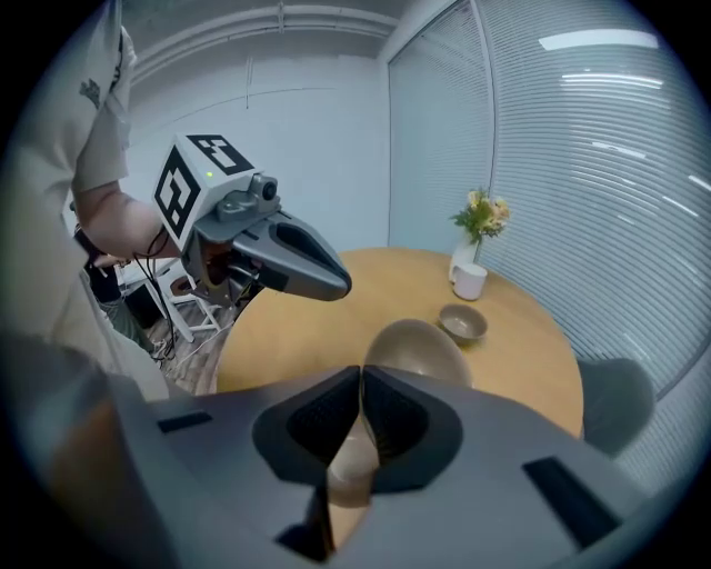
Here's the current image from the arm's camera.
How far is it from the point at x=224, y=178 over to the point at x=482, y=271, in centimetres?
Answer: 58.7
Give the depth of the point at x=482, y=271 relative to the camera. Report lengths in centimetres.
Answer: 44.4
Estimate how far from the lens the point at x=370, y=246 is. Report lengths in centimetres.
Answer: 191.1
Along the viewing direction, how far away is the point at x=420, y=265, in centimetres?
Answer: 69.9
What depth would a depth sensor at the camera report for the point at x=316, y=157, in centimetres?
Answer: 133.8
